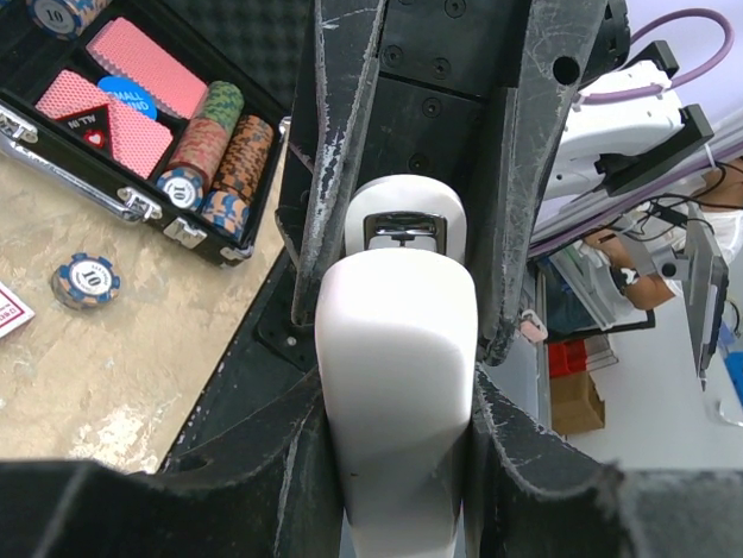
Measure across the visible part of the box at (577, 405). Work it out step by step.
Real size ≈ 32.3 cm
Edge pixels: (576, 374), (579, 432)
Size in the image = √((579 - 576)² + (432 - 374)²) = 58 px
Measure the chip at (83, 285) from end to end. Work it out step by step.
Real size ≈ 4.2 cm
Edge pixels: (65, 304), (108, 261)
Size in the image = √((108 - 65)² + (304 - 261)²) = 61 px
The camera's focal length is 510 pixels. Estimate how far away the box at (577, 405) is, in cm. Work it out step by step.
Distance from the camera = focal length × real size / size in the image = 510 × 32.3 / 58 = 284.0 cm
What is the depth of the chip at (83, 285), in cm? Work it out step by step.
Distance from the camera = focal length × real size / size in the image = 510 × 4.2 / 61 = 35.1 cm
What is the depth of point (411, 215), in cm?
12.0
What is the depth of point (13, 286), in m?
0.340
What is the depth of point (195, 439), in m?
0.396
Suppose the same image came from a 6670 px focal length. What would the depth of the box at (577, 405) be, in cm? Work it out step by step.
Distance from the camera = focal length × real size / size in the image = 6670 × 32.3 / 58 = 3714.5 cm
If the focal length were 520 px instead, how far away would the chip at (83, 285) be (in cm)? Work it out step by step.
Distance from the camera = focal length × real size / size in the image = 520 × 4.2 / 61 = 35.8 cm
